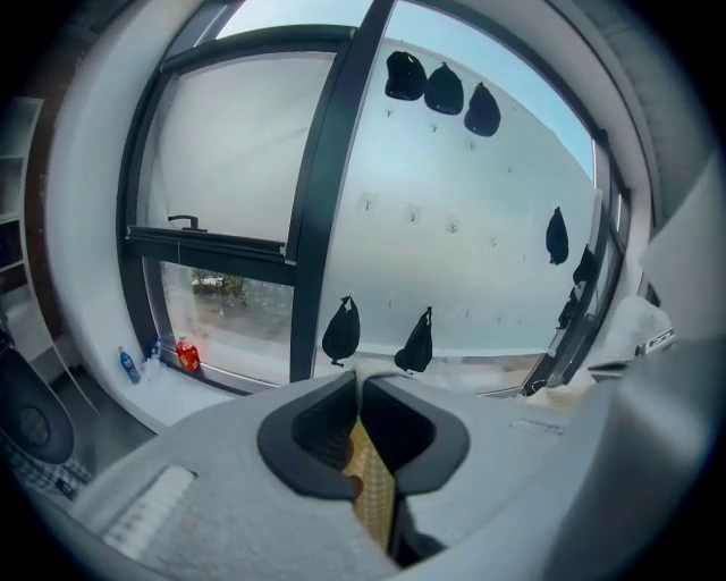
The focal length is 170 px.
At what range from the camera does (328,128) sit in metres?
0.333

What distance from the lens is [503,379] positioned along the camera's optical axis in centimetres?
98.0

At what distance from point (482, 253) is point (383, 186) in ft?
1.445

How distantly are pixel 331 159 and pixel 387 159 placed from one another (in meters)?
0.195

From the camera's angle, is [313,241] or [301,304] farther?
[301,304]

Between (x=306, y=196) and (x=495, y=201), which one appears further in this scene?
(x=495, y=201)

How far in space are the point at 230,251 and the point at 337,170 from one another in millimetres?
382

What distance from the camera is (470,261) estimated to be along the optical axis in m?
0.571

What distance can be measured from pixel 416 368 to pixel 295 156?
2.760 ft

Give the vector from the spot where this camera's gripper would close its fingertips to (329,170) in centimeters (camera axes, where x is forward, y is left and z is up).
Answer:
(25.9, 7.9, 33.7)

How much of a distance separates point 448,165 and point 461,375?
1166mm

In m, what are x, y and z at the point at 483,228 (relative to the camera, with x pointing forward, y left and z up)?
(0.532, -0.460, 0.215)

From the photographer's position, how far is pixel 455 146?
43.6 cm

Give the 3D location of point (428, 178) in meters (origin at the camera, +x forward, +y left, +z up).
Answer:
(0.474, -0.222, 0.347)

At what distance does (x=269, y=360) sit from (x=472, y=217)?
0.994m

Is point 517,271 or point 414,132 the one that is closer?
point 414,132

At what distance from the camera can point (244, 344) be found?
64.4cm

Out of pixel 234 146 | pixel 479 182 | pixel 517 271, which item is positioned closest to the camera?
pixel 234 146

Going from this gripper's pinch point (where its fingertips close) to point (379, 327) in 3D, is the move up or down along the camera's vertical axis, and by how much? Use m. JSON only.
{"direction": "down", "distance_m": 0.099}

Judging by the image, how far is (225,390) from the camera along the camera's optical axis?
0.644m

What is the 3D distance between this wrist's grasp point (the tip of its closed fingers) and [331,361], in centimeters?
60.5

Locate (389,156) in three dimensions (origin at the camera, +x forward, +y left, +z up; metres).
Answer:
(0.447, -0.095, 0.402)

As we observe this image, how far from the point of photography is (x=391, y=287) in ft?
1.921

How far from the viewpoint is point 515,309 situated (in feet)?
2.168

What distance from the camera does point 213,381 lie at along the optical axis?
632 millimetres

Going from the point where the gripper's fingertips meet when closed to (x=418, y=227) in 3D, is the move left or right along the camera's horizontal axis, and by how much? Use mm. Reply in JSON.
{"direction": "right", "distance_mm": 185}

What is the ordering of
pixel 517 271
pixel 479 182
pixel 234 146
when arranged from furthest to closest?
pixel 517 271 → pixel 479 182 → pixel 234 146
